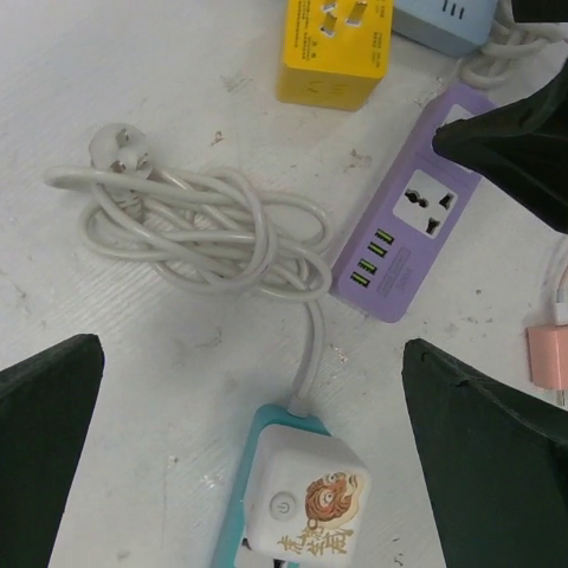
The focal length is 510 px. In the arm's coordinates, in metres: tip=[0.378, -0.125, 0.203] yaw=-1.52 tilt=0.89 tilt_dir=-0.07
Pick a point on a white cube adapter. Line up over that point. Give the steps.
White cube adapter: pixel (308, 503)
Spot straight below the gripper: (221, 314)
Gap right in the image ≈ 0.041 m
Gap up in the image ≈ -0.092 m
Image right, in the arm's axes = (cos(yaw), sin(yaw)) = (cos(-1.52), sin(-1.52)) = (0.051, -0.999)
Image up, in the arm's axes = (-sin(yaw), cos(yaw)) = (0.999, 0.051)
Move = gap right × image right + gap up × image up = 0.041 × (0.051, -0.999) + (-0.092) × (0.999, 0.051) = (-0.090, -0.046) m
New position = tip + move = (0.378, -0.125) + (-0.090, -0.046) = (0.288, -0.171) m
Length of the move = √((-0.090)² + (-0.046)²) = 0.101 m
Lined up before moving (within 0.02 m)? 0.101 ≥ 0.02, so no
